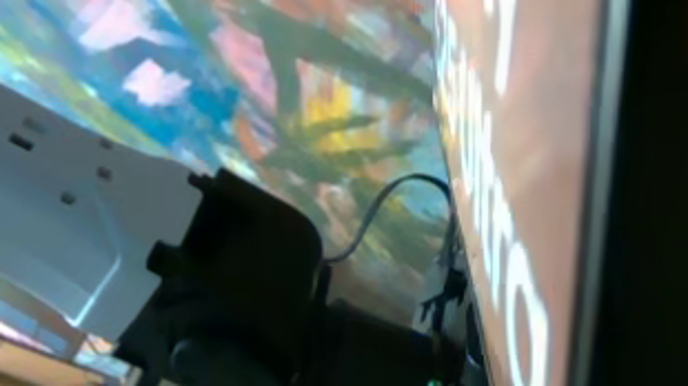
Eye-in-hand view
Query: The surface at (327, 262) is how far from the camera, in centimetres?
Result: 34.0 centimetres
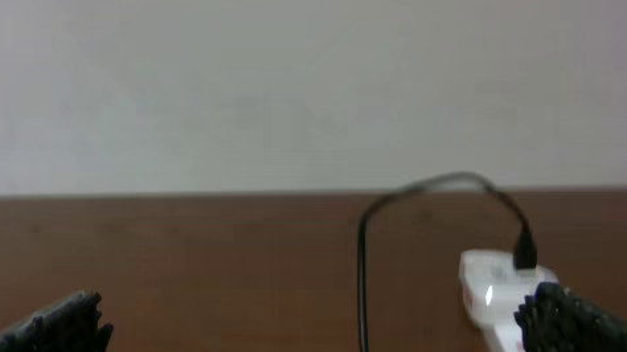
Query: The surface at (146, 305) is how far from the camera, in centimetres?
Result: 43.4 centimetres
